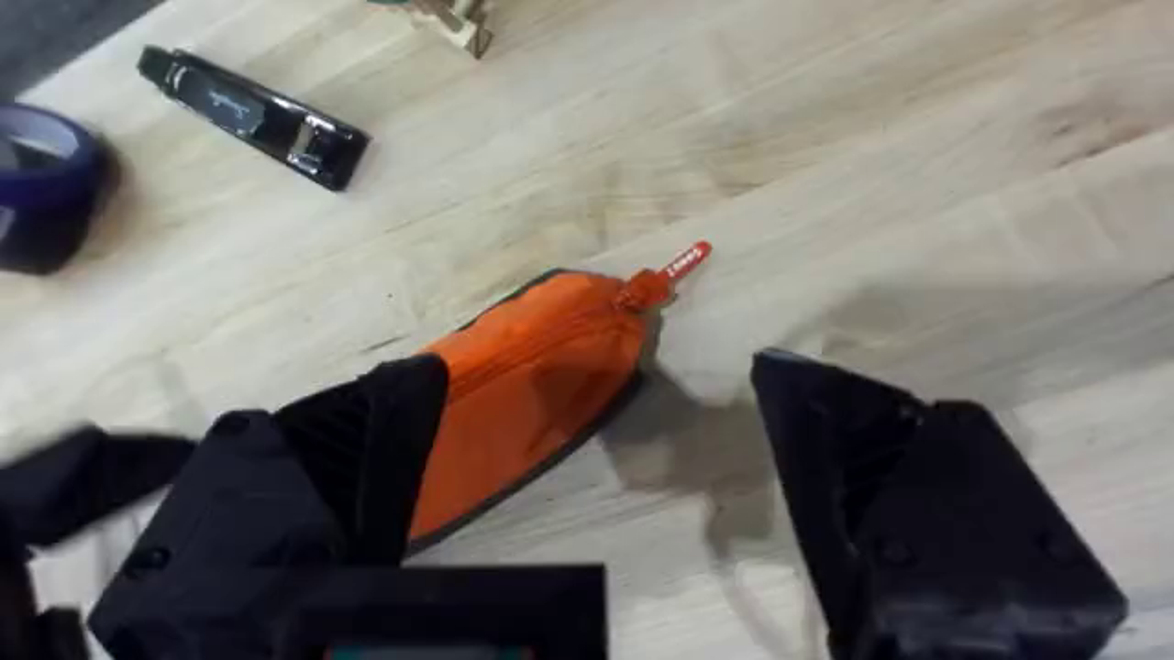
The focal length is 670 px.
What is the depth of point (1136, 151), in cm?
28.4
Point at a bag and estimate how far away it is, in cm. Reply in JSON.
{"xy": [523, 395], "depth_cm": 29.5}
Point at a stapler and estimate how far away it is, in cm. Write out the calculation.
Location: (248, 114)
Endpoints: (235, 136), (262, 84)
Size in pixels = sqrt((262 - 235)^2 + (136 - 84)^2) = 59 px
Physical size: about 3.4 cm
Depth = focal length * physical size / size in pixels = 670 * 3.4 / 59 = 38.6 cm
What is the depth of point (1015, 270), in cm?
29.4
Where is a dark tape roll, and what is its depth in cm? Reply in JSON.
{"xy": [37, 184], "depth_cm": 44.8}
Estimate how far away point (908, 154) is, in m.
0.31
